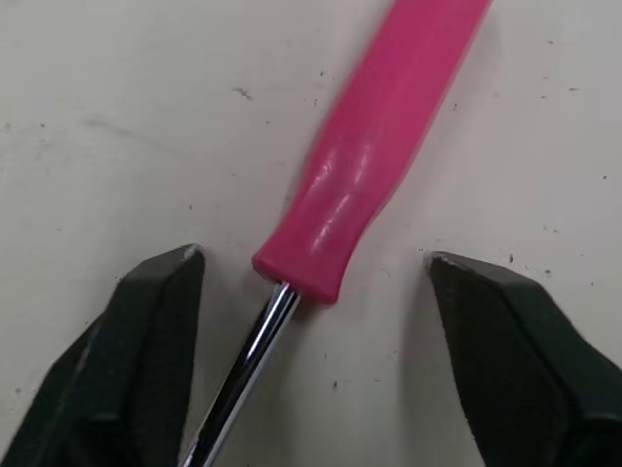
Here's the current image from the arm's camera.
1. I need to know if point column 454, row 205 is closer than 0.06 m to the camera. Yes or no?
no
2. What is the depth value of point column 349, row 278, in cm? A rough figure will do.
roughly 10 cm
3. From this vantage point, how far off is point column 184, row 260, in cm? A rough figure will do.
roughly 9 cm
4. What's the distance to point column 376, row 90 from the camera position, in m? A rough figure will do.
roughly 0.10 m
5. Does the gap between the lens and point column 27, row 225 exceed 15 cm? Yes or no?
no
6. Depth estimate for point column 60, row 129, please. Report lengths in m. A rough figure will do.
roughly 0.10 m
